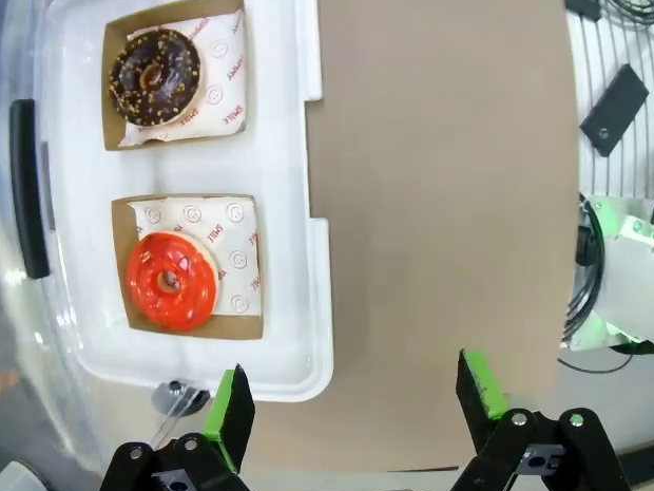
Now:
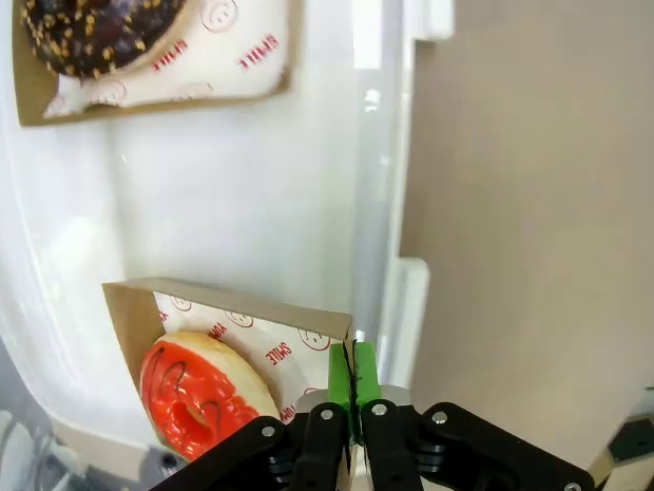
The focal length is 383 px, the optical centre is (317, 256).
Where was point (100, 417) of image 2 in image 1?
[124, 364]
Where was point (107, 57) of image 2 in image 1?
[159, 115]
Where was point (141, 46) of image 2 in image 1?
[176, 110]
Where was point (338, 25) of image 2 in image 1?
[271, 98]
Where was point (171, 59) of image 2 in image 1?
[190, 119]
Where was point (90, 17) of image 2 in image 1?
[150, 94]
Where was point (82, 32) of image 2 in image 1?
[147, 101]
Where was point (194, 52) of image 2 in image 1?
[201, 114]
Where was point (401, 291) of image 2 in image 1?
[312, 236]
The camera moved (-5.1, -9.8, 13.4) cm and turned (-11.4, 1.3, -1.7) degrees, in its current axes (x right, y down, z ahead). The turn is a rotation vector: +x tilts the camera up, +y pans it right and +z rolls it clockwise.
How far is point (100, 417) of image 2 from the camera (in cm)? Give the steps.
In image 1: (124, 364)
Lens distortion: too large to triangulate
Depth by eye ≈ 26.9 cm
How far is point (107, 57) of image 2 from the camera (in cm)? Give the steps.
In image 1: (159, 115)
Lens distortion: too large to triangulate
Depth by eye ≈ 12.6 cm
